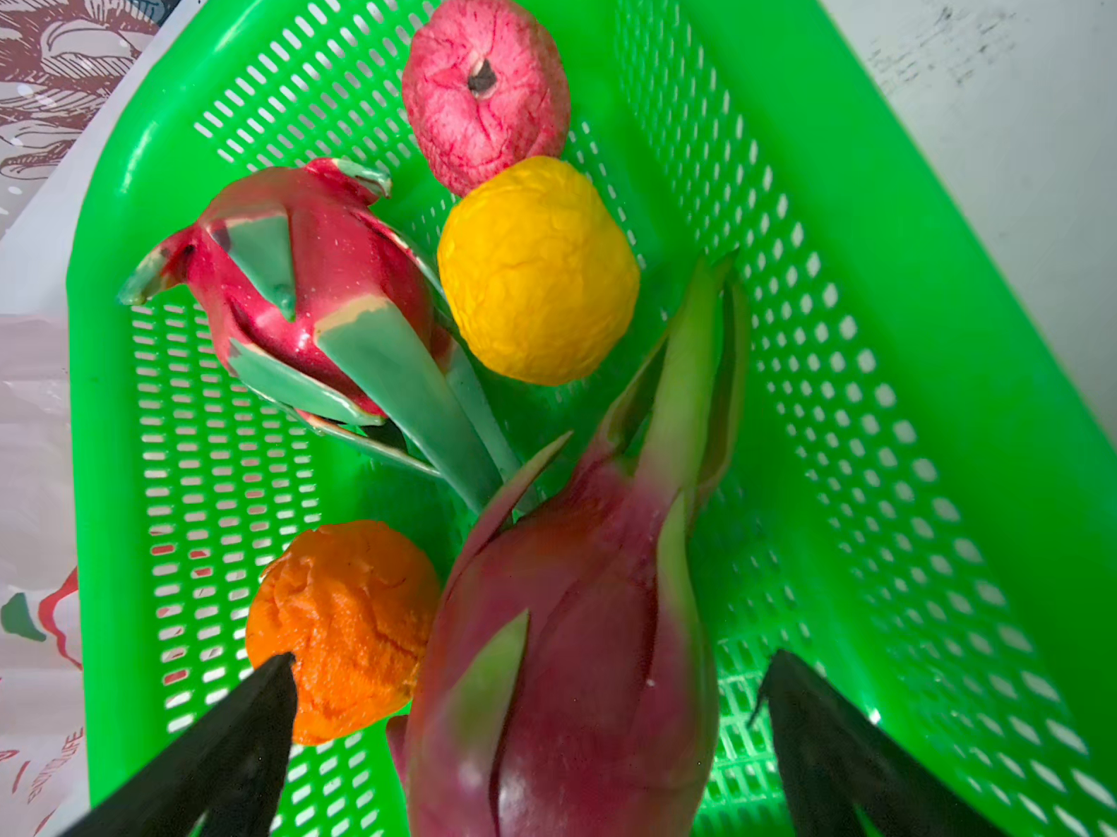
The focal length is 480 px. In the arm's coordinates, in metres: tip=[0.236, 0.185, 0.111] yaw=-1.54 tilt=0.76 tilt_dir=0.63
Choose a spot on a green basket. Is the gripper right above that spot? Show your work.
Green basket: pixel (958, 358)
Going straight down, the gripper lands at: (546, 664)
Offset right in the image ≈ 0.074 m
Offset up in the image ≈ 0.056 m
Image right, in the arm's axes = (cos(yaw), sin(yaw)) = (cos(-1.54), sin(-1.54)) = (0.031, -1.000)
Image up, in the arm's axes = (-sin(yaw), cos(yaw)) = (1.000, 0.031)
Move = offset right × image right + offset up × image up = 0.074 × (0.031, -1.000) + 0.056 × (1.000, 0.031) = (0.058, -0.072) m
New position = tip + move = (0.236, 0.185) + (0.058, -0.072) = (0.294, 0.113) m
Distance to move = √(0.058² + (-0.072)²) = 0.092 m
Lined up (within 0.02 m)? 0.092 ≥ 0.02, so no
